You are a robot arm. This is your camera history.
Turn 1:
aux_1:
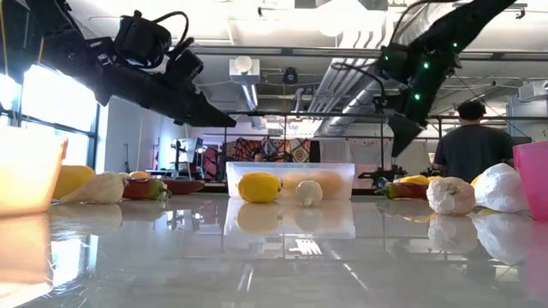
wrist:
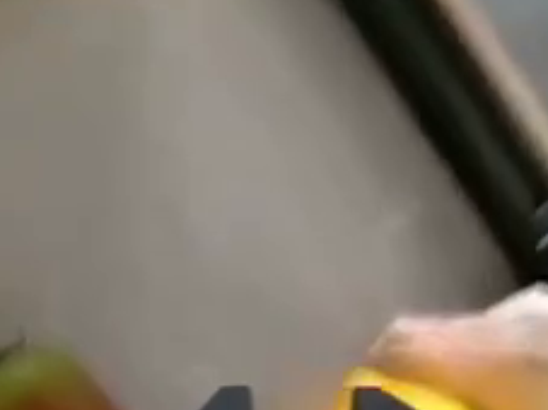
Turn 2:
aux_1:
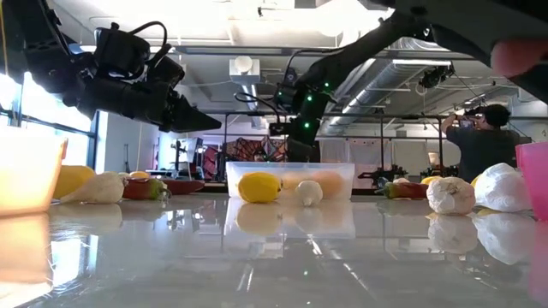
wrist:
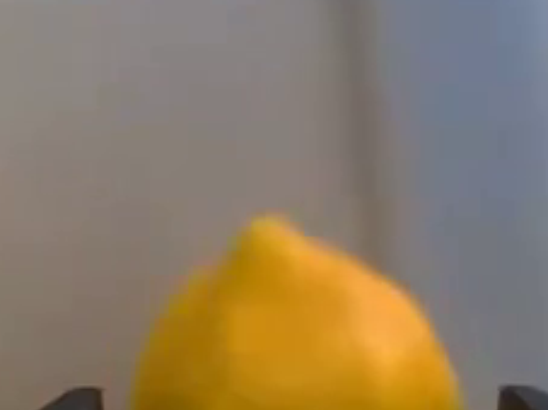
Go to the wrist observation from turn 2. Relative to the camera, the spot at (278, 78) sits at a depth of 6.0 in.
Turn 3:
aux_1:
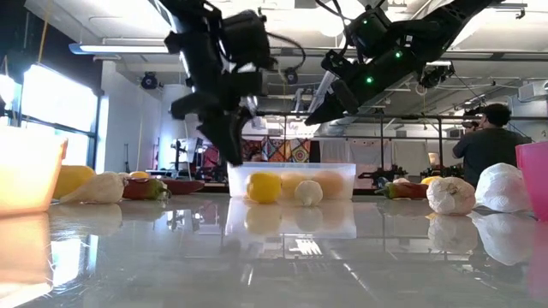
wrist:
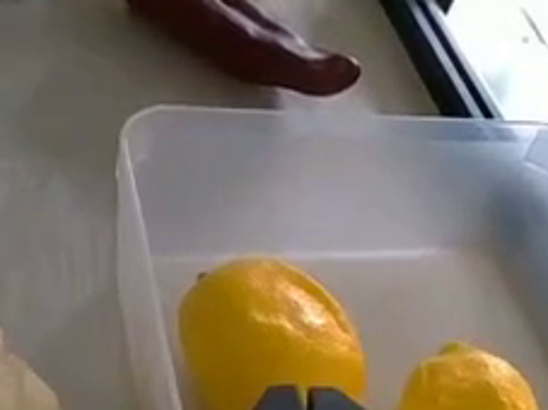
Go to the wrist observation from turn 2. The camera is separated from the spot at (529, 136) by 5.4 in.
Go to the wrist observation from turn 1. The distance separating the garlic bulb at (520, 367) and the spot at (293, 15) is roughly 4.6 in.
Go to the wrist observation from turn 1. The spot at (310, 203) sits 8.7 in from the camera.
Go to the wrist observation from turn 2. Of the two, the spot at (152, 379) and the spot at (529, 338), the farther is the spot at (529, 338).
